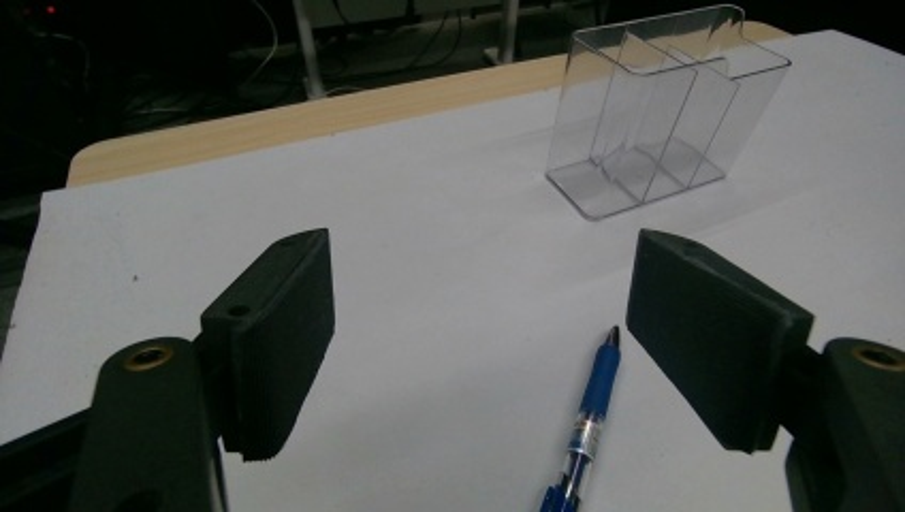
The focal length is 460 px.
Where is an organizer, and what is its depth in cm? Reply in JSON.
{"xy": [671, 82], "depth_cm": 24.4}
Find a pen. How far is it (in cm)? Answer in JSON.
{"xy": [577, 464], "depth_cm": 19.1}
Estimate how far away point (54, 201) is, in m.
0.312
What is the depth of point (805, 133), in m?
0.385
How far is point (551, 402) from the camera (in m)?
0.218
